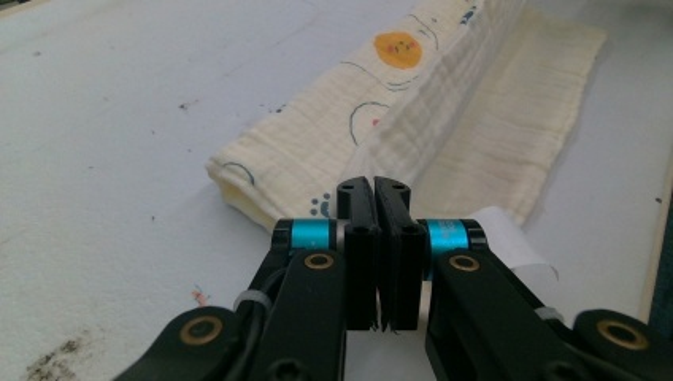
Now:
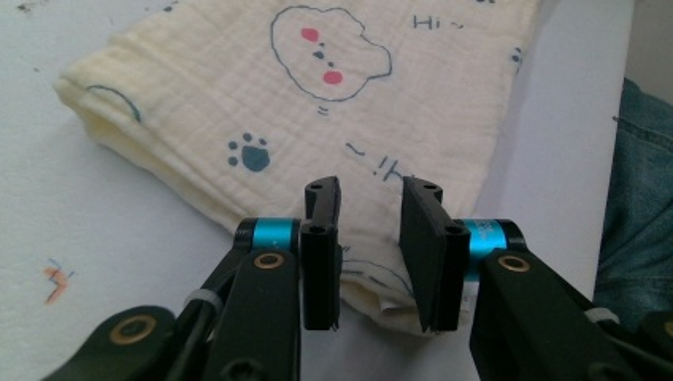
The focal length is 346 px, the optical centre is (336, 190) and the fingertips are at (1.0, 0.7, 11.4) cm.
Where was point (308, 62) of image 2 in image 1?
[376, 143]
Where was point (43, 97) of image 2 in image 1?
[189, 168]
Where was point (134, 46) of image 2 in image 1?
[255, 137]
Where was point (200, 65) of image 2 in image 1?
[297, 147]
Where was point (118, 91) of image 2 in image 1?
[241, 165]
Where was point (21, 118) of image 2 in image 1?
[177, 183]
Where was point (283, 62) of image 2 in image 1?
[358, 144]
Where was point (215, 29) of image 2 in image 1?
[309, 122]
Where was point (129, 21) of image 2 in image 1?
[250, 114]
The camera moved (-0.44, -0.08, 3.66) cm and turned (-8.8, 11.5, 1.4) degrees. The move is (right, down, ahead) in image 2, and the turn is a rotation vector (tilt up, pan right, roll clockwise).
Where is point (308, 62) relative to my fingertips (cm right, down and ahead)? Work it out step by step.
Same point in image 1: (376, 143)
Lens distortion: small
Corrected for the turn = (376, 143) rotated by (8.8, -11.5, -1.4) degrees = (304, 87)
Parallax in y = 87 - 62 = 25 px
Pixels from centre = 87 - 190 = -103 px
Depth = (focal length * move down - pixels from centre * move ahead) / parallax = (346 * (-0.08) - (-103) * 3.66) / 25 = (-27.68 - (-376.98)) / 25 = 349.3 / 25 = 14.0 cm
Right of the camera = (x - centre x) * depth / focal length = (308 - 336) * 14.0 / 346 = -1.1 cm
Down from the camera = (y - centre y) * depth / focal length = (62 - 190) * 14.0 / 346 = -5.2 cm
From the fingertips = (right, down, depth) - fingertips = (-1.1, -5.2, 14.0) - (1.0, 0.7, 11.4) = (-2.1, -5.9, 2.6) cm
Would closing now pinch that exact spot? no
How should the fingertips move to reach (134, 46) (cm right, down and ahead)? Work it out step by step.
Same point in image 1: (255, 137)
Lens distortion: small
Corrected for the turn = (255, 137) rotated by (8.8, -11.5, -1.4) degrees = (170, 78)
Parallax in x = 170 - 134 = 36 px
Pixels from centre = 170 - 336 = -166 px
Depth = (focal length * move right - pixels from centre * move ahead) / parallax = (346 * (-0.44) - (-166) * 3.66) / 36 = (-152.24 - (-607.56)) / 36 = 455.32 / 36 = 12.6 cm
Right of the camera = (x - centre x) * depth / focal length = (134 - 336) * 12.6 / 346 = -7.4 cm
Down from the camera = (y - centre y) * depth / focal length = (46 - 190) * 12.6 / 346 = -5.2 cm
From the fingertips = (right, down, depth) - fingertips = (-7.4, -5.2, 12.6) - (1.0, 0.7, 11.4) = (-8.4, -5.9, 1.2) cm
Would closing now pinch that exact spot? no
